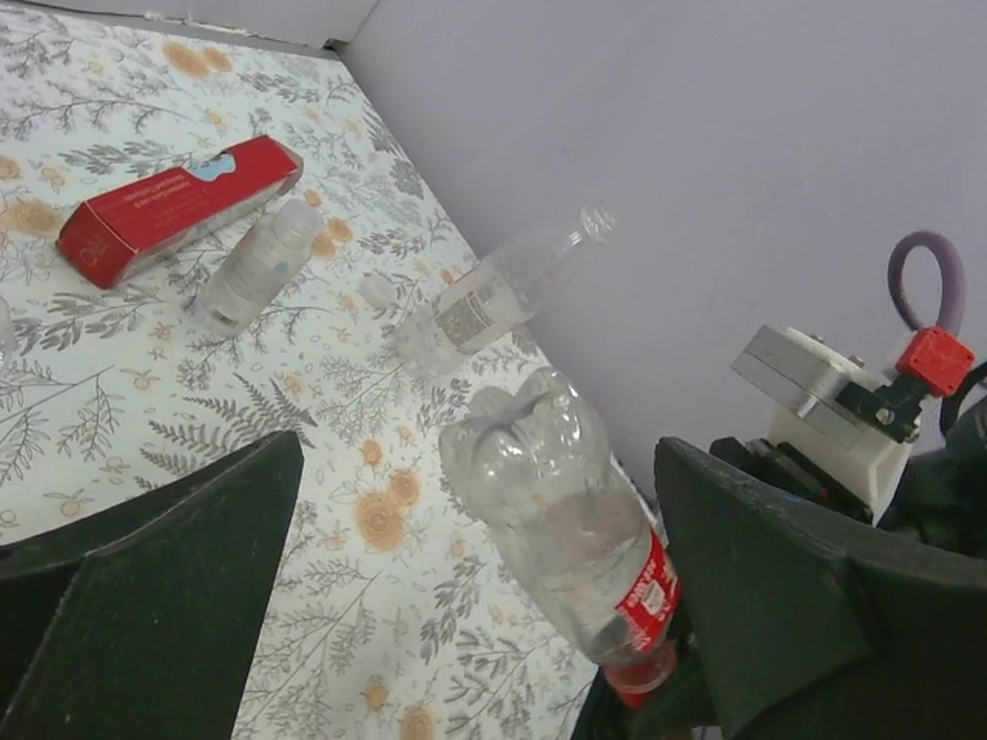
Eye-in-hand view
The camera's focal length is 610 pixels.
Is it untrue that the bottle @ (515, 278) is not left of the small round whitish plastic cap @ (296, 224)?
=> No
If a sideways scanning beam hits the bottle @ (515, 278) after the small round whitish plastic cap @ (296, 224), is it travelling toward the right or left?
=> Right
